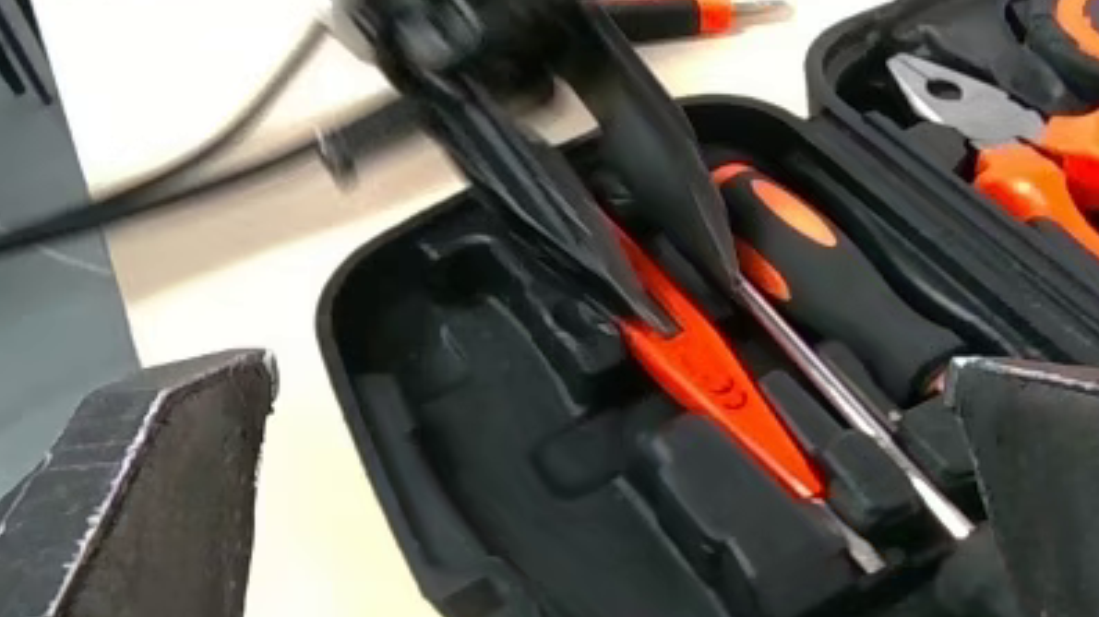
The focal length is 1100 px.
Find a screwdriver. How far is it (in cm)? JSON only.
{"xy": [795, 255], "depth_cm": 26.2}
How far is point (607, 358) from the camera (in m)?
0.26
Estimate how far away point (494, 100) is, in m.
0.27
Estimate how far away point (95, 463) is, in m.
0.07
